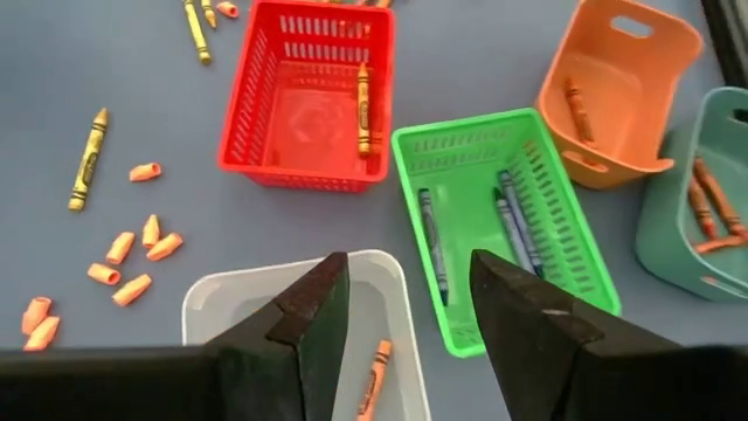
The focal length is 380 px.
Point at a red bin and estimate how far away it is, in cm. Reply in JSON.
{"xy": [289, 140], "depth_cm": 31.9}
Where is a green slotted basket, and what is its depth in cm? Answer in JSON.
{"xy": [452, 153], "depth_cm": 29.5}
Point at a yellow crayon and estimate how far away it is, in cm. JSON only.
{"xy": [84, 176], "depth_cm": 29.5}
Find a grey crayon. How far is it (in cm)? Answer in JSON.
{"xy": [424, 197], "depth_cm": 30.1}
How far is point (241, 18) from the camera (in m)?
0.363
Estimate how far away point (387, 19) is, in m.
0.300
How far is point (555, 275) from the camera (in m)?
0.274
